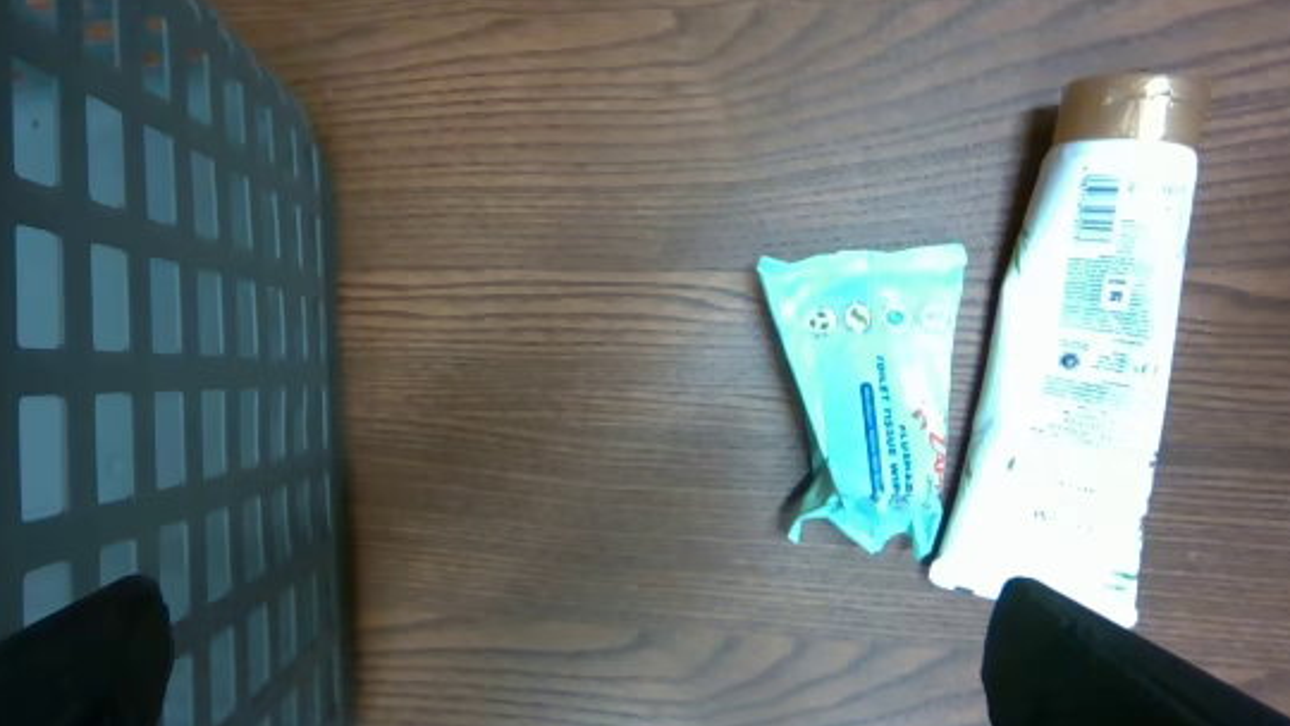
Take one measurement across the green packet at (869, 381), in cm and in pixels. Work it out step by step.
Real span ≈ 12.4 cm
Edge pixels: (861, 253), (881, 546)
Span in pixels = √((881 − 861)² + (546 − 253)²) = 294 px
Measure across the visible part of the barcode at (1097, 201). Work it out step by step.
Real span ≈ 2.5 cm
Edge pixels: (1092, 242), (1101, 176)
Span in pixels = √((1101 − 1092)² + (242 − 176)²) = 67 px
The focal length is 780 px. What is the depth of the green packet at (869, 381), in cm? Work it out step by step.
Depth = focal length × real span / span in pixels = 780 × 12.4 / 294 = 32.9 cm
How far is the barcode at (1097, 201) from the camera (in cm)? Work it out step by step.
Depth = focal length × real span / span in pixels = 780 × 2.5 / 67 = 29.1 cm
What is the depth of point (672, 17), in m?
0.359
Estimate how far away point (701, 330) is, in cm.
35.2
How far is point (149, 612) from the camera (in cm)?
8.6
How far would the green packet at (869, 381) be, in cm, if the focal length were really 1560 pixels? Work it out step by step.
Depth = focal length × real span / span in pixels = 1560 × 12.4 / 294 = 65.8 cm
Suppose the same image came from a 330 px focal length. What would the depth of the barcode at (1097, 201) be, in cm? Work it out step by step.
Depth = focal length × real span / span in pixels = 330 × 2.5 / 67 = 12.3 cm
